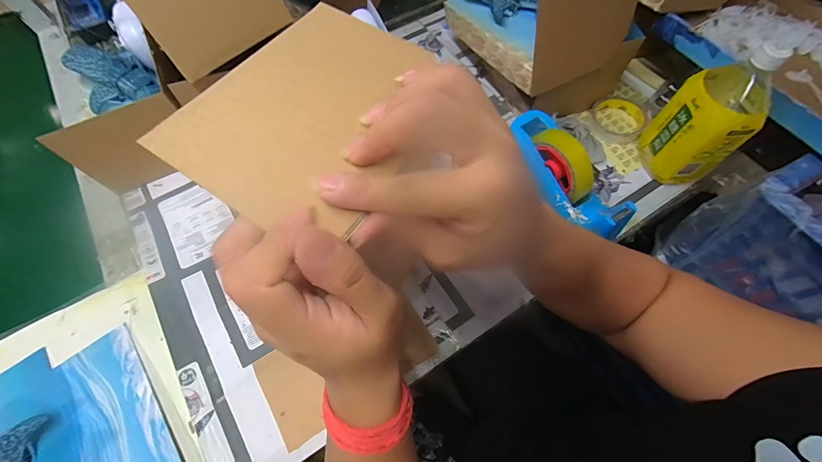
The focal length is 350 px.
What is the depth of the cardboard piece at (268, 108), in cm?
19.7
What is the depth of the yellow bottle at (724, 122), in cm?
46.3
